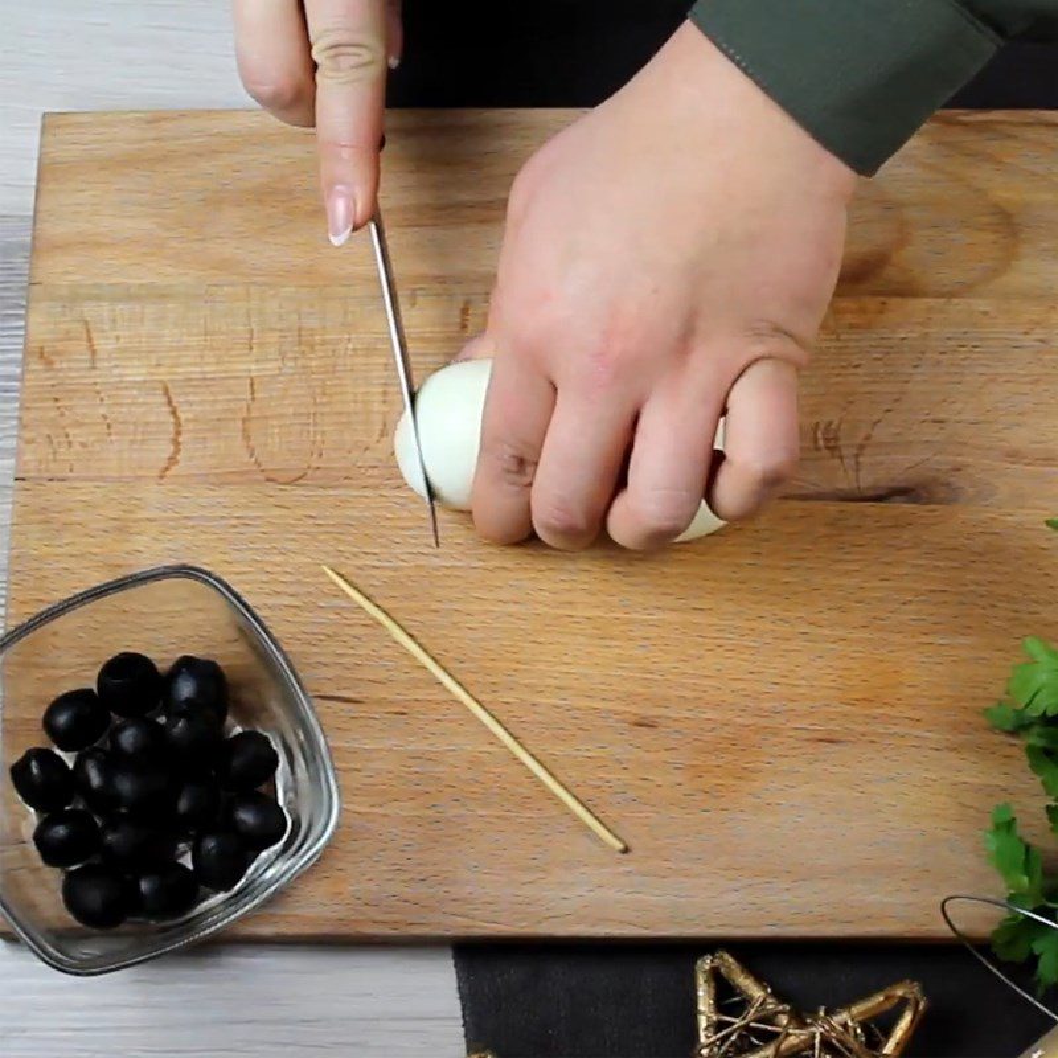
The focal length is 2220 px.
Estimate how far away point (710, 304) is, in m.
0.53
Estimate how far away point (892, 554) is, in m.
0.60
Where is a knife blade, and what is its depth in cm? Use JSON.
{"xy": [400, 352], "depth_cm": 59.1}
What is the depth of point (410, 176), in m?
0.62
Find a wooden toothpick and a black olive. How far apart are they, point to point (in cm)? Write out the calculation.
Wooden toothpick: at (482, 714), depth: about 58.1 cm
Black olive: at (135, 844), depth: about 55.4 cm
Offset across the image: about 9.1 cm
Depth offset = 58.1 - 55.4 = 2.7 cm
Distance = sqrt(offset across the image^2 + depth offset^2) = sqrt(9.1^2 + 2.7^2) = 9.5 cm
